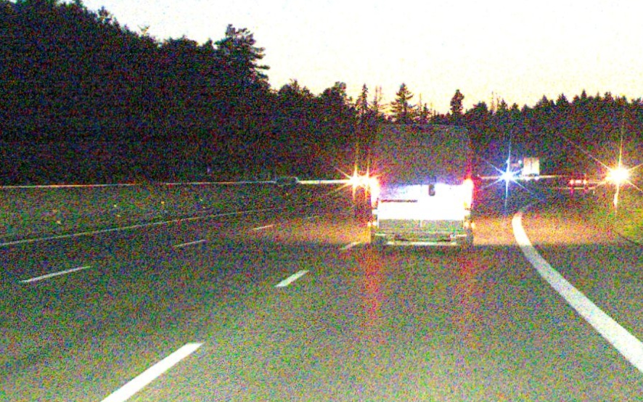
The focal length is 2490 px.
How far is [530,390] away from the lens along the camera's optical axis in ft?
57.4

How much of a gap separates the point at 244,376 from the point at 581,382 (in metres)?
2.50

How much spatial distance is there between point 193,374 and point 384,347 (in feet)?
11.6

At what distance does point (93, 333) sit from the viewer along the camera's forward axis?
23363mm

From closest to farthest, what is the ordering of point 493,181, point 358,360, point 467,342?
point 358,360 → point 467,342 → point 493,181

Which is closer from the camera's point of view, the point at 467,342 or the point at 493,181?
the point at 467,342

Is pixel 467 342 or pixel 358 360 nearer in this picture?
pixel 358 360

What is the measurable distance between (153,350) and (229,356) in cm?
108

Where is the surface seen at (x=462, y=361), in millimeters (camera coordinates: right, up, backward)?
(1157, -1299, -20321)

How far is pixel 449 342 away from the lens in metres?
22.5

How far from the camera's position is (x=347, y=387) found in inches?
702

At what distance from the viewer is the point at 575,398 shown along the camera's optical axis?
1711 cm

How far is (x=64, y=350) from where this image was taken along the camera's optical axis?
2112cm

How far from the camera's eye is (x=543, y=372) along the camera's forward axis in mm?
19090

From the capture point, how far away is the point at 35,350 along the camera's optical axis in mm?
21002

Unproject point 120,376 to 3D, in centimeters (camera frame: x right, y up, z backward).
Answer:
(-149, -129, -1852)

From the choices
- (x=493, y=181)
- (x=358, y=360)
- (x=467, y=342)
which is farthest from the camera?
(x=493, y=181)

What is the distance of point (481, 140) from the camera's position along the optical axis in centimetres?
4663

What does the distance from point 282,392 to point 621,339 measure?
6647 mm

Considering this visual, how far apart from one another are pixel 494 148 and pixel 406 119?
175 cm

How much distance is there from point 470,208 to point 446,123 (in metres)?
1.65

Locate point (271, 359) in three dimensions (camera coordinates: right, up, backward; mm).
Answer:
(-404, -1279, -20237)
